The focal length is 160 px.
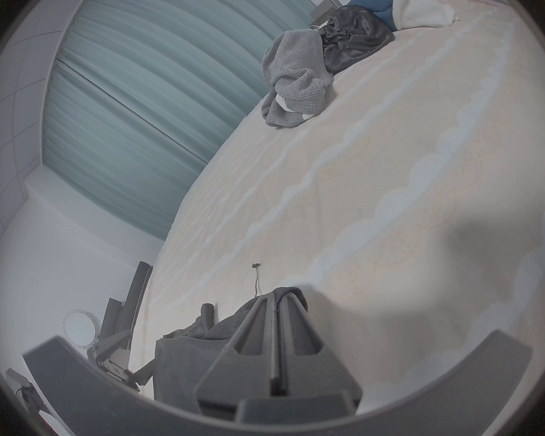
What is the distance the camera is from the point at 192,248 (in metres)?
0.317

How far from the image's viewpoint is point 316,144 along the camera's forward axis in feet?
0.513

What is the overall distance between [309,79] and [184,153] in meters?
1.536

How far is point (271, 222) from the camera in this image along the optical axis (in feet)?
0.498

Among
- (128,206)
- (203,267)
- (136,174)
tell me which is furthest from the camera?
(128,206)

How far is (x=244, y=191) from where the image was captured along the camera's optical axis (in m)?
0.243

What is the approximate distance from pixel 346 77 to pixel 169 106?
148.9 centimetres

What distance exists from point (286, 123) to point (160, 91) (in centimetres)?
147.9

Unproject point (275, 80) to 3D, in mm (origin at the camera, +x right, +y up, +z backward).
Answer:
(5, 239, -222)

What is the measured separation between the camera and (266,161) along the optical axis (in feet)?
0.775

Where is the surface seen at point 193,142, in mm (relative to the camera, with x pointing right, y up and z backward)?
(-726, 684, -1283)

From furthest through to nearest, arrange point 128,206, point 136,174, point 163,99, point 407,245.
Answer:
point 128,206 → point 136,174 → point 163,99 → point 407,245

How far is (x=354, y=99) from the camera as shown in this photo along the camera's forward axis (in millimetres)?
142

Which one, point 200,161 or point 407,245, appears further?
point 200,161

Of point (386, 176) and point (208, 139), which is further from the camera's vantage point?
point (208, 139)

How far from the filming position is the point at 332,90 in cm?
19.4

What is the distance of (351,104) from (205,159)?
1.531 meters

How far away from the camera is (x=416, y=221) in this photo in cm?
6.2

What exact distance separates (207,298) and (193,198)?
0.622 m

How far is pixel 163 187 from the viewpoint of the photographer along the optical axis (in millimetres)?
1565

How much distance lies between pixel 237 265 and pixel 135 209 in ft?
7.862

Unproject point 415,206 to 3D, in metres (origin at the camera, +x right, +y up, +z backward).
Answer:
(0.074, 0.006, -0.065)

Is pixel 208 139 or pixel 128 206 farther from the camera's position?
pixel 128 206
